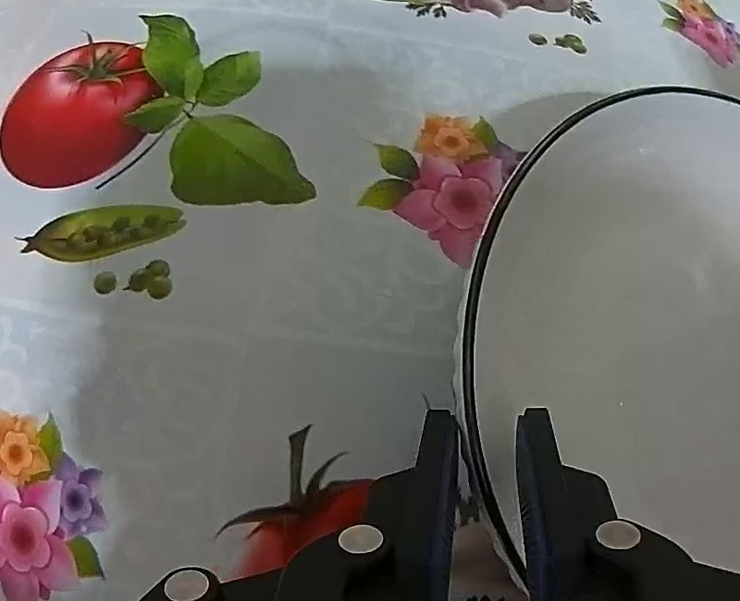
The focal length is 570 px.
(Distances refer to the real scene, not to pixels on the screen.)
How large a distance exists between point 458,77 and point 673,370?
13.0 cm

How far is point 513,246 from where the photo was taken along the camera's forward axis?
0.468 feet

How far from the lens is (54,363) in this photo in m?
0.149

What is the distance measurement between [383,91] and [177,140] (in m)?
0.074

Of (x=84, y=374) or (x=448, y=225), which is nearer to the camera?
(x=84, y=374)

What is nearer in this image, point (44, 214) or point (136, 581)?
point (136, 581)

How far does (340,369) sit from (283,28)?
13.5 centimetres

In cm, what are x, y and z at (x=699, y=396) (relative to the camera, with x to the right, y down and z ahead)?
(9.5, 2.9, 14.5)

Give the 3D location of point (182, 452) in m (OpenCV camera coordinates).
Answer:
(-0.051, 0.040, 0.143)

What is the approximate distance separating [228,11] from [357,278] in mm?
128

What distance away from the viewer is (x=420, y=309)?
0.534ft

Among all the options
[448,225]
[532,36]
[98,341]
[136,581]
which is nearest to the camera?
[136,581]

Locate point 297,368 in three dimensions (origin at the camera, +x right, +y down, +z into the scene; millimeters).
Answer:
(-20, 18, 154)

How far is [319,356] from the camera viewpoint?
0.156m

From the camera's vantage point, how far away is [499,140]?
189 millimetres

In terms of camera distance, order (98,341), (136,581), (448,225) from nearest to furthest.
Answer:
(136,581)
(98,341)
(448,225)

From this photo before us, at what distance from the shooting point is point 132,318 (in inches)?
6.12

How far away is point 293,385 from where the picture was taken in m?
0.152

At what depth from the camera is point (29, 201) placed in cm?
16.6

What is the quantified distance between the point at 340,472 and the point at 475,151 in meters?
0.113

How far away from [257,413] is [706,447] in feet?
0.418

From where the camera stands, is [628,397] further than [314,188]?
No

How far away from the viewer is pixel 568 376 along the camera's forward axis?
14.1 centimetres
